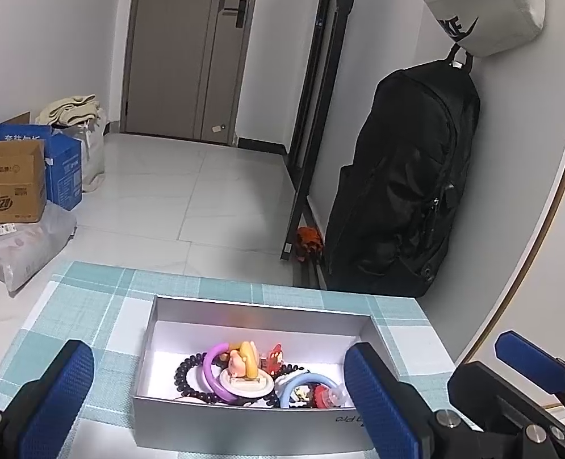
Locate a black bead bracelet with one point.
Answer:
(183, 382)

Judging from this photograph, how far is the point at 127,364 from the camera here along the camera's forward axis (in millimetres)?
248

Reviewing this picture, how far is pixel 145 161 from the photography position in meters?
1.871

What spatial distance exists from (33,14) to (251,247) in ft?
4.363

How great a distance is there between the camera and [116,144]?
206.1 cm

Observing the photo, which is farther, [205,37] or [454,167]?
[205,37]

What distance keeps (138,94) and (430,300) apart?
2334 millimetres

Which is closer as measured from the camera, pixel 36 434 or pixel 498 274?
pixel 36 434

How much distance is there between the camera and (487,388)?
3.87 inches

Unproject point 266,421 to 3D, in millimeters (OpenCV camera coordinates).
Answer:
(-6, 113, 186)

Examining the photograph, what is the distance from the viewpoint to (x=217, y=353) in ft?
0.837

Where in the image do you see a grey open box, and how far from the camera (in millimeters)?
(246,431), 189 millimeters

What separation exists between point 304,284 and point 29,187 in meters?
0.904

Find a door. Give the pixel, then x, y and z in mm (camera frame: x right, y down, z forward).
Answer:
(201,16), at (-479, -1464, 2027)

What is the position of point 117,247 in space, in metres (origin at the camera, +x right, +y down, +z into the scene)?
(-0.555, 0.058, 1.089)

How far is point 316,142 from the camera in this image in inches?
41.50

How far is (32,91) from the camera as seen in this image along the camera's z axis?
3.689ft

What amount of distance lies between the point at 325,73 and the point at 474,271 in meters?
0.700

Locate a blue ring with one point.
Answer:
(294, 386)

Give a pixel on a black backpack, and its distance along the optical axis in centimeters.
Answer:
(405, 175), 50.8 centimeters

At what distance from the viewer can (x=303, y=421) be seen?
7.53 inches

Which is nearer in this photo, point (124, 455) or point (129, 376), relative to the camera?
point (124, 455)
